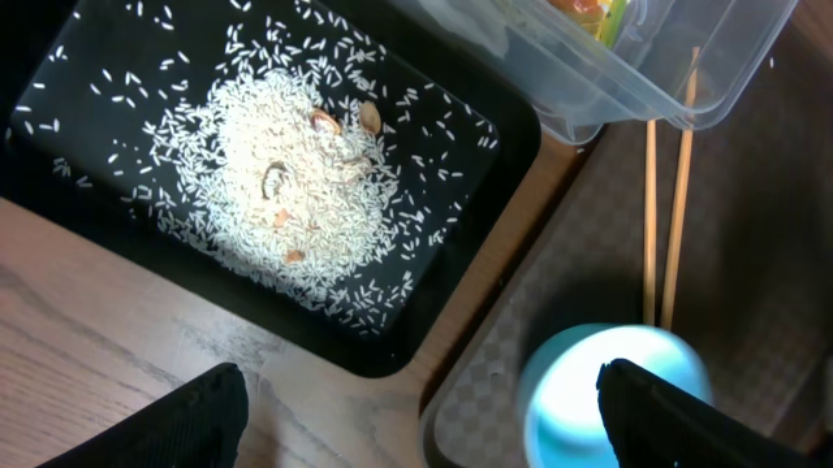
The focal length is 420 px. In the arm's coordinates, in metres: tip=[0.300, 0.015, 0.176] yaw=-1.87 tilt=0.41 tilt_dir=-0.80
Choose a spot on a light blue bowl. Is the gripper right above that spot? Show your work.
Light blue bowl: pixel (565, 436)
Where the gripper would land: (360, 258)
Error right in the image ~ 0.146 m
Error up in the image ~ -0.132 m
Image right, in the arm's axes = (cos(yaw), sin(yaw)) = (cos(-1.87), sin(-1.87)) = (-0.295, -0.956)
Image up, in the arm's axes = (-sin(yaw), cos(yaw)) = (0.956, -0.295)
Move = error right * image right + error up * image up = 0.146 * (-0.295, -0.956) + (-0.132) * (0.956, -0.295) = (-0.169, -0.101) m
Target = tip + move = (0.300, 0.015) + (-0.169, -0.101) = (0.131, -0.086) m
Length of the move = sqrt((-0.169)**2 + (-0.101)**2) = 0.197 m
Lined up (within 0.02 m)? 0.197 >= 0.02, so no
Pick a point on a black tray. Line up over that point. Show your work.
Black tray: pixel (80, 208)
Where the gripper would land: (360, 258)
Error right in the image ~ -0.158 m
Error up in the image ~ 0.031 m
Image right, in the arm's axes = (cos(yaw), sin(yaw)) = (cos(-1.87), sin(-1.87)) = (-0.295, -0.956)
Image up, in the arm's axes = (-sin(yaw), cos(yaw)) = (0.956, -0.295)
Move = error right * image right + error up * image up = -0.158 * (-0.295, -0.956) + 0.031 * (0.956, -0.295) = (0.076, 0.142) m
Target = tip + move = (0.300, 0.015) + (0.076, 0.142) = (0.376, 0.157) m
Length of the move = sqrt(0.076**2 + 0.142**2) = 0.161 m
Already lined up (within 0.02 m)? 0.161 >= 0.02, so no
